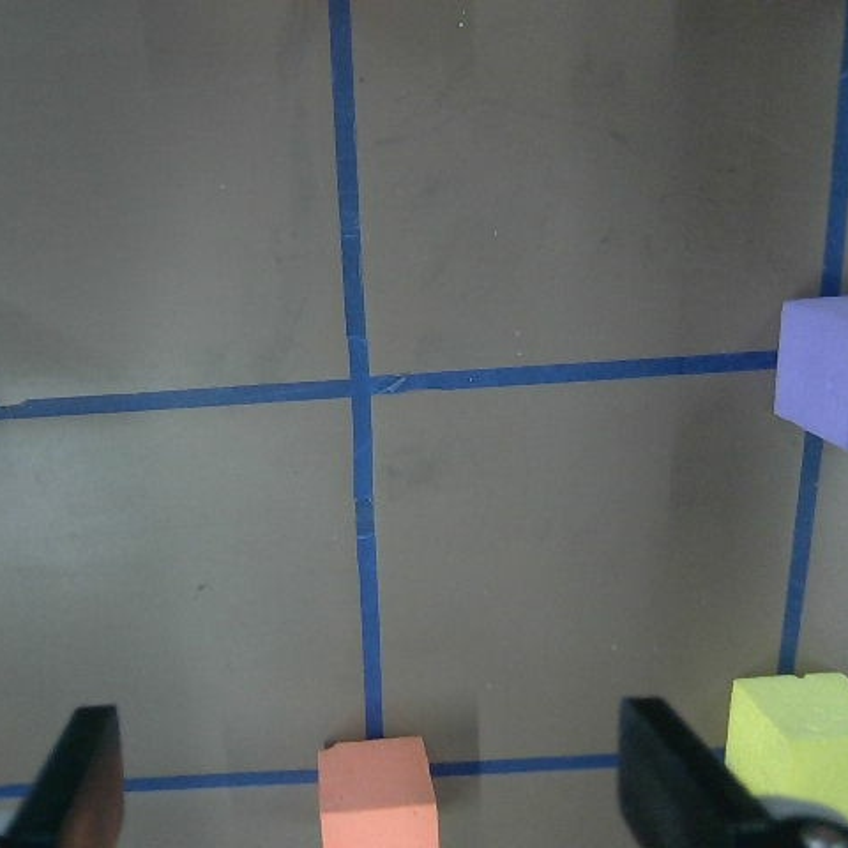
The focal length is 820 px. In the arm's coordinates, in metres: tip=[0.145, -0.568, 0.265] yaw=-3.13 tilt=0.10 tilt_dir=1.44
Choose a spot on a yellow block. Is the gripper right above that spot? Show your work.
Yellow block: pixel (797, 728)
Going straight down, the gripper lands at: (334, 427)
Offset right in the image ≈ 0.236 m
Offset up in the image ≈ -0.156 m
Image right, in the arm's axes = (cos(yaw), sin(yaw)) = (cos(-3.13), sin(-3.13)) = (-1.000, -0.012)
Image up, in the arm's axes = (-sin(yaw), cos(yaw)) = (0.012, -1.000)
Move = offset right × image right + offset up × image up = 0.236 × (-1.000, -0.012) + (-0.156) × (0.012, -1.000) = (-0.238, 0.153) m
Target = tip + move = (0.145, -0.568) + (-0.238, 0.153) = (-0.093, -0.415) m
Distance to move = √((-0.238)² + 0.153²) = 0.283 m
Lined up (within 0.02 m)? 0.283 ≥ 0.02, so no
